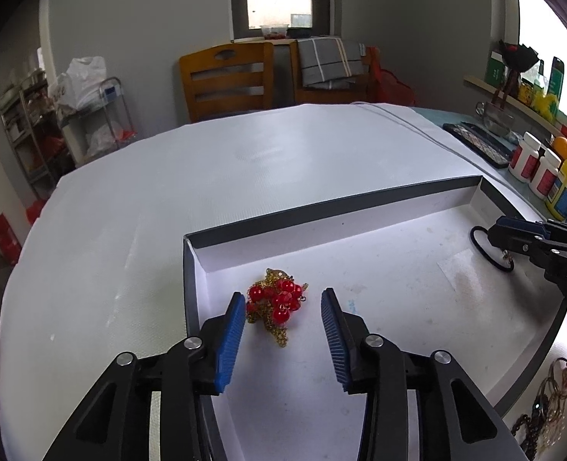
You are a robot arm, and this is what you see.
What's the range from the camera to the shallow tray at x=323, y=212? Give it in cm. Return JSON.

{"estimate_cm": 15.7}

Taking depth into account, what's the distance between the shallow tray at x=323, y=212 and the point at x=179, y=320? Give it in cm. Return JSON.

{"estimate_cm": 12.2}

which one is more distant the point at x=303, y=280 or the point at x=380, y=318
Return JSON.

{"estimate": "point at x=303, y=280"}

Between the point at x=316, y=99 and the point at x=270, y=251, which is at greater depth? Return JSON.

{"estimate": "point at x=316, y=99"}

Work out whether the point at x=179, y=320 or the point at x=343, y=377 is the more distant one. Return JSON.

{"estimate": "point at x=179, y=320"}

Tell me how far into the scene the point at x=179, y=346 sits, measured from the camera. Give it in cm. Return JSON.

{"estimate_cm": 7.0}

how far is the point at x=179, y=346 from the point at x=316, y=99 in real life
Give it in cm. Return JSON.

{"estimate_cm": 108.4}

